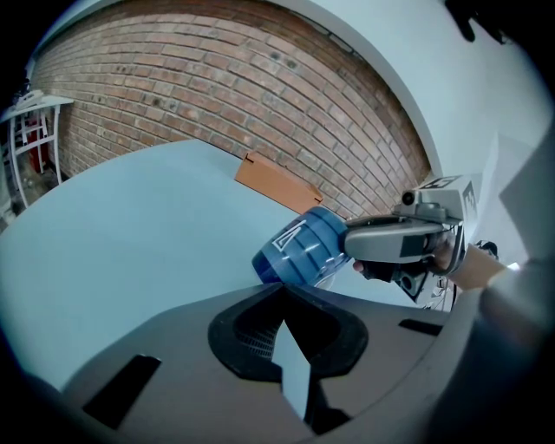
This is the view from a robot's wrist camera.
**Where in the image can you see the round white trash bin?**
I can't answer that: there isn't a round white trash bin in the photo.

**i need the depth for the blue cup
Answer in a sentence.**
The blue cup appears at a camera distance of 10.1 cm.

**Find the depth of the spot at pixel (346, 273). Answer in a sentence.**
The camera sees the spot at pixel (346, 273) at a depth of 27.3 cm.

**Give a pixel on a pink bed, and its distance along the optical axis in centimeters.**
I'd need a view that shows the pink bed, and this one doesn't.

